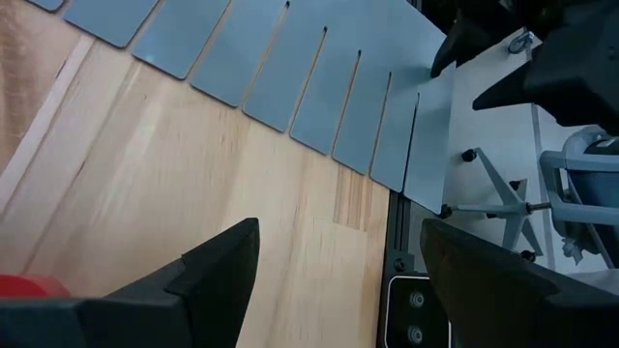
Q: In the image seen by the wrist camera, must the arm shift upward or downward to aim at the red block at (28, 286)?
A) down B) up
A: A
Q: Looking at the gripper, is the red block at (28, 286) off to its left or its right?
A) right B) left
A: B
